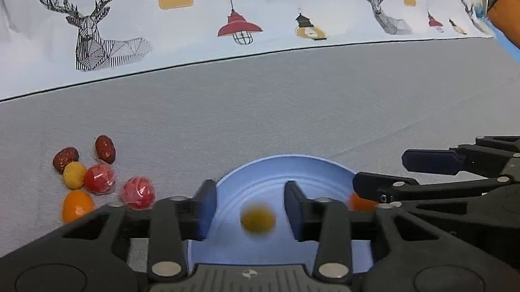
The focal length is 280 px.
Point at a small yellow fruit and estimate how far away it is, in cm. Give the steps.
Pixel: (258, 220)
Endpoints: (239, 218), (276, 218)
Size in pixels = 276 - 239 = 37 px
Physical size: about 3.5 cm
Depth = focal length * physical size / size in pixels = 280 * 3.5 / 37 = 26.5 cm
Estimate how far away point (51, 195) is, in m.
0.232
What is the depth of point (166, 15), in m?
0.436
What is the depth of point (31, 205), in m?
0.218
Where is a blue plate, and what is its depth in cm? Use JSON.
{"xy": [310, 168], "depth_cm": 28.6}
